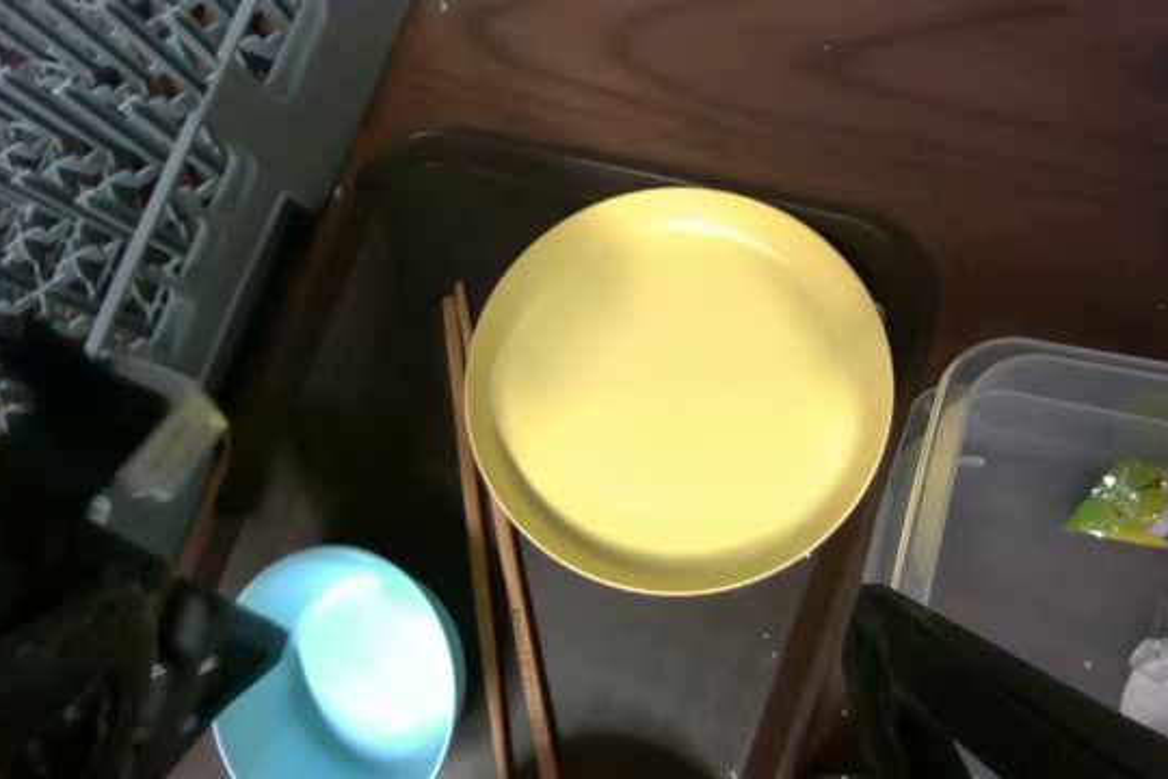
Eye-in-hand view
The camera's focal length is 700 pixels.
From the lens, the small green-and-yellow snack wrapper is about 239 mm away.
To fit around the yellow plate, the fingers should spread 187 mm.
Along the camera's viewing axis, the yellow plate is 331 mm out.
